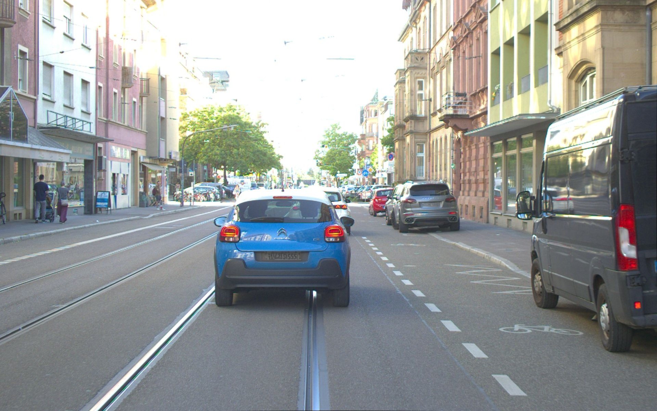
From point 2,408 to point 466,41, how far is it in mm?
47278

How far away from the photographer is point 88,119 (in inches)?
2186

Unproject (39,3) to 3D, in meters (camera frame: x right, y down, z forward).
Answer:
(-11.29, -7.74, 46.19)

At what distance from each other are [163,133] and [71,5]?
26773mm

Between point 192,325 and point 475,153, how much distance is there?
40637 millimetres

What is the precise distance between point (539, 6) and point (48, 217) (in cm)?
1967

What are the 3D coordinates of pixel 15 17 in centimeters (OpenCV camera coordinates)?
(-1111, -653, 4189)

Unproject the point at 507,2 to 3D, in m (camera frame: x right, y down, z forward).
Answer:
(6.76, -7.36, 43.66)

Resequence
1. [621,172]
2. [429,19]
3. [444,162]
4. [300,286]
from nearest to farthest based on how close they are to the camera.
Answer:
[621,172] → [300,286] → [444,162] → [429,19]

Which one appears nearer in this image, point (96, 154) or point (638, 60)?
point (638, 60)

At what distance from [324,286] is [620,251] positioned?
4.18 meters

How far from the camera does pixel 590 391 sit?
29.8 ft

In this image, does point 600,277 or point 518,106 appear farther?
point 518,106

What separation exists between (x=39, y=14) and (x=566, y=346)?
125 ft

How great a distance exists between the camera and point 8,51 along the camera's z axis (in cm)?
4294

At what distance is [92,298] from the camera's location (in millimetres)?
15852

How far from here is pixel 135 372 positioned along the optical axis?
9597mm

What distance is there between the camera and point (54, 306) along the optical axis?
14983mm

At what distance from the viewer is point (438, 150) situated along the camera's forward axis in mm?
68031

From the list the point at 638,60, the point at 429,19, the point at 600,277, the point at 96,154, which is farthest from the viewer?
the point at 429,19

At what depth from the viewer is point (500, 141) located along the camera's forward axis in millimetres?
44195

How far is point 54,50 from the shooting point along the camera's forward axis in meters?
48.9

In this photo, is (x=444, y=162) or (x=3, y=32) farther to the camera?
(x=444, y=162)
